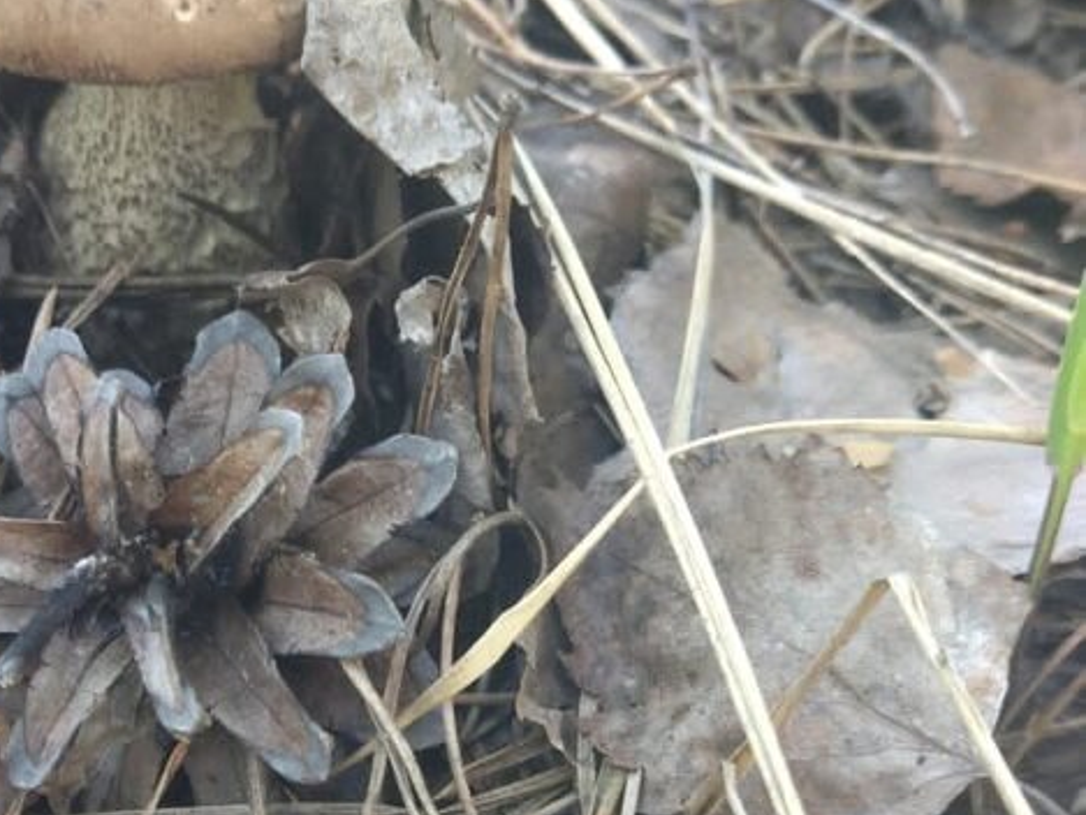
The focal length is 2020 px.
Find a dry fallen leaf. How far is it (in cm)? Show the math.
Position in the image: (790, 623)
Edge pixels: (589, 563), (989, 718)
Span in pixels = √((989 − 589)² + (718 − 563)²) = 429 px
True span ≈ 4.0 cm
Distance = focal length × true span / span in pixels = 2020 × 4.0 / 429 = 18.8 cm
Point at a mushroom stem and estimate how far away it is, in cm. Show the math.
Position in the image: (160, 177)
Edge pixels: (40, 170), (283, 184)
Span in pixels = √((283 − 40)² + (184 − 170)²) = 243 px
True span ≈ 2.6 cm
Distance = focal length × true span / span in pixels = 2020 × 2.6 / 243 = 21.6 cm
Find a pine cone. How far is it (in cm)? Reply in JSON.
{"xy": [172, 547], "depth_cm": 18.6}
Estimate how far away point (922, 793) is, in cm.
17.9
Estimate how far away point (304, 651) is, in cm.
18.3
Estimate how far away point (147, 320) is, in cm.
22.1
